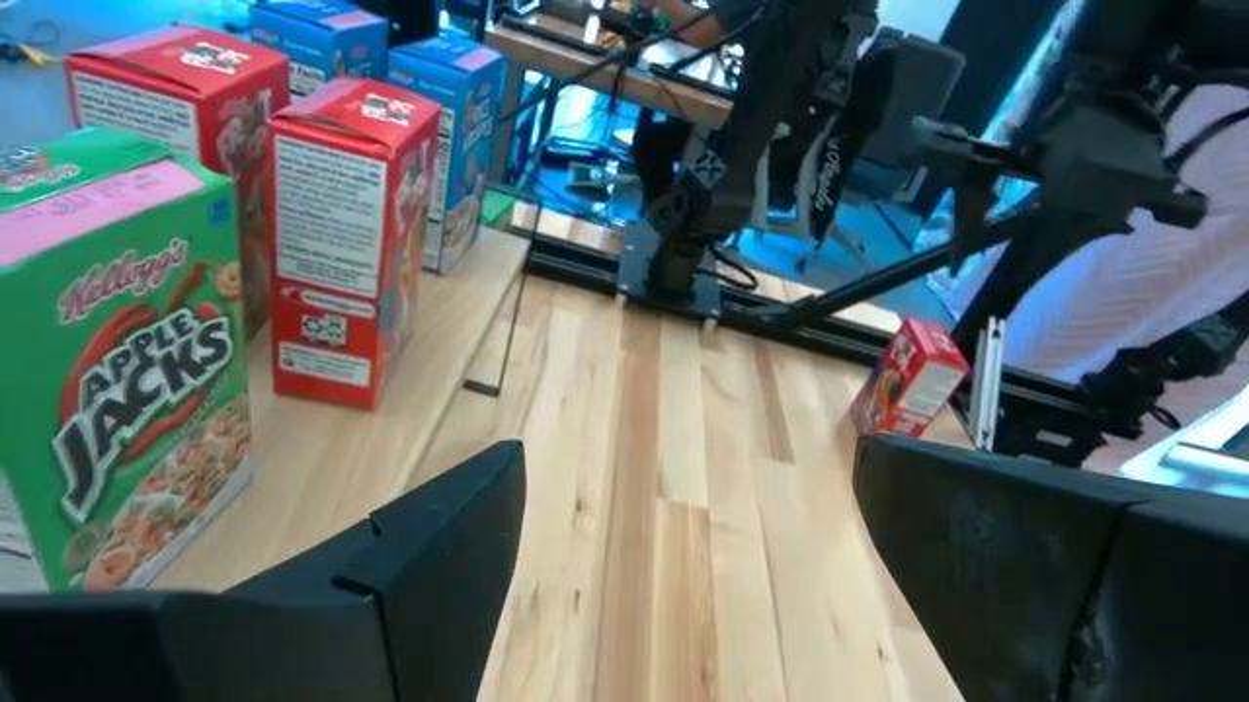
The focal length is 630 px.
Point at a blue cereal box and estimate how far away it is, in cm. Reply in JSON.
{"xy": [443, 67], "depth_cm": 32.4}
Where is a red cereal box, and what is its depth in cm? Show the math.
Position in the image: (922, 367)
Endpoints: (878, 364), (942, 406)
Size in pixels = sqrt((942 - 878)^2 + (406 - 364)^2) = 77 px
Physical size ≈ 7.3 cm
Depth = focal length * physical size / size in pixels = 630 * 7.3 / 77 = 59.7 cm
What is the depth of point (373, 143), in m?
0.216
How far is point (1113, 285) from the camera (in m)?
2.520
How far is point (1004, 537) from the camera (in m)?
0.070
